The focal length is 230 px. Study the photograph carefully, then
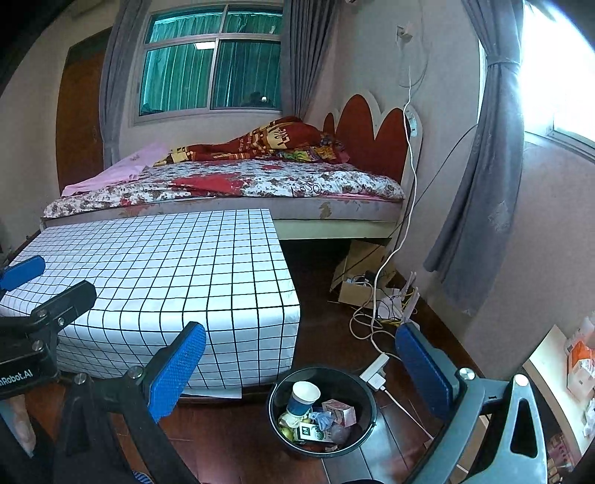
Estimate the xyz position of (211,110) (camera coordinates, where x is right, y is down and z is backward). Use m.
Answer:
(-0.870, -1.440, -1.786)

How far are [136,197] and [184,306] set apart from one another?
66.9cm

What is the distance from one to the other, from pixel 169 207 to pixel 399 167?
3.617ft

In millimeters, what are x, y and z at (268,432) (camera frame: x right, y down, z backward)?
(-94, 515, -519)

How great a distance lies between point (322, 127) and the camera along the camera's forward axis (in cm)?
206.4

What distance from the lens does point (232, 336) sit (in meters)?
0.385

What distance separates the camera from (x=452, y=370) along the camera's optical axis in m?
0.067

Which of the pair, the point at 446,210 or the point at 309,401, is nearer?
the point at 309,401

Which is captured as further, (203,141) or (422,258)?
(203,141)

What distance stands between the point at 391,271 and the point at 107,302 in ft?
3.491

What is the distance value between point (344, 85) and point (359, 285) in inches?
68.87

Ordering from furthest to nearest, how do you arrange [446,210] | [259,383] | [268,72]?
[268,72]
[446,210]
[259,383]

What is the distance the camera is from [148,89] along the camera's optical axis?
1463 mm

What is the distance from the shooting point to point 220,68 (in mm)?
1591

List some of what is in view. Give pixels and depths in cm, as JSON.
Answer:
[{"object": "black trash bin", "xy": [366, 421], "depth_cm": 40.0}, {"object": "bed", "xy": [231, 186], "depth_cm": 84.5}, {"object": "cardboard box", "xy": [357, 272], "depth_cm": 122.5}, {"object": "paper cup", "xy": [305, 397], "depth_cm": 46.1}, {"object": "small pink box", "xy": [340, 411], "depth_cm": 45.6}, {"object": "power strip", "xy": [376, 371], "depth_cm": 68.1}]

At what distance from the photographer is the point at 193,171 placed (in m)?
1.060

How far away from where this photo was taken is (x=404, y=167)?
1014 mm

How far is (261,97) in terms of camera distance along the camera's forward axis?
190.9 cm
